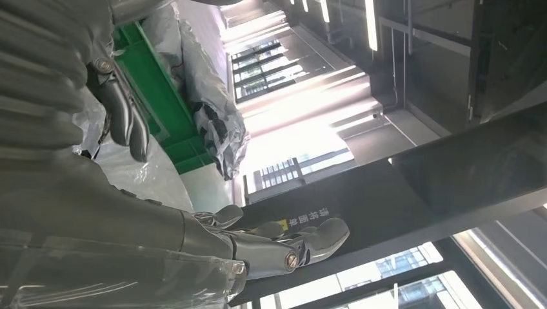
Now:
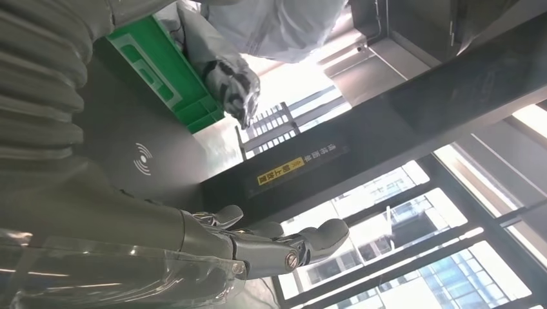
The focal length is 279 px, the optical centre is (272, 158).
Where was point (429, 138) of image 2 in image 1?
[442, 215]
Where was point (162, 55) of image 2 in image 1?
[154, 87]
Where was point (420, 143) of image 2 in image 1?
[431, 220]
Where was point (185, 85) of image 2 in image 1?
[175, 122]
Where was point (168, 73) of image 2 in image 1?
[158, 107]
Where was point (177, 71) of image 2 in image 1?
[168, 106]
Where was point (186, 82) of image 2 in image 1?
[176, 119]
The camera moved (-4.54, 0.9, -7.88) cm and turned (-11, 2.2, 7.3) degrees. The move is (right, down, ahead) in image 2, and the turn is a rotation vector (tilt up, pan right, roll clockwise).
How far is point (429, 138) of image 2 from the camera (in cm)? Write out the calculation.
In image 1: (442, 215)
Lens distortion: small
Corrected for the turn = (442, 215) rotated by (11, -2.2, -7.3) degrees = (428, 140)
Disparity in y = 140 - 138 = 2 px, too small to triangulate
Depth: about 45.0 cm
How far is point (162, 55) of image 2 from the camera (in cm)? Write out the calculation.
In image 1: (154, 87)
Lens distortion: small
Corrected for the turn = (154, 87) rotated by (11, -2.2, -7.3) degrees = (120, 43)
Disparity in x = 120 - 162 = -42 px
Pixels from centre = 120 - 272 = -152 px
Depth = (focal length * move right - pixels from centre * move ahead) / disparity = (279 * (-4.54) - (-152) * (-7.88)) / (-42) = (-1266.66 - 1197.76) / (-42) = -2464.42 / (-42) = 58.7 cm
